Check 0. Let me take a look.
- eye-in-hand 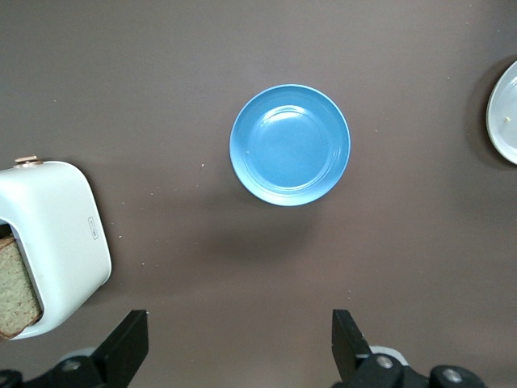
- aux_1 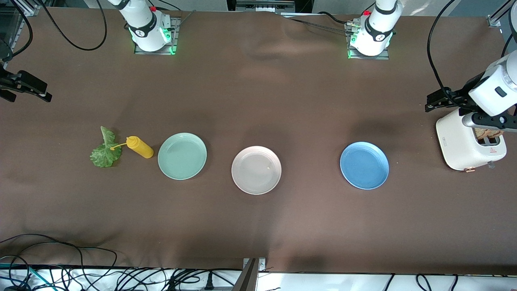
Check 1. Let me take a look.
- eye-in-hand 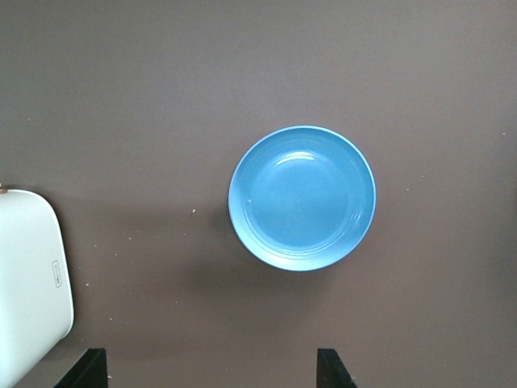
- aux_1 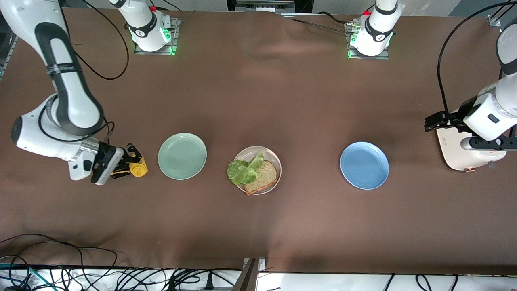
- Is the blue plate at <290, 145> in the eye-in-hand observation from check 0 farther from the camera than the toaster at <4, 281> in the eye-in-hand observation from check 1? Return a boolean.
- true
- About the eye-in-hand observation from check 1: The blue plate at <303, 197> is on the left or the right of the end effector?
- right
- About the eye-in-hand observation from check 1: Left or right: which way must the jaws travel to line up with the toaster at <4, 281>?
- left
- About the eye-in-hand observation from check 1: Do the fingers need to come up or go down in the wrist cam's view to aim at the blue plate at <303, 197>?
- up
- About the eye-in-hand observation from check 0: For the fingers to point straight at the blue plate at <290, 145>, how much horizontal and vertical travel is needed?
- right by 0.059 m, up by 0.118 m
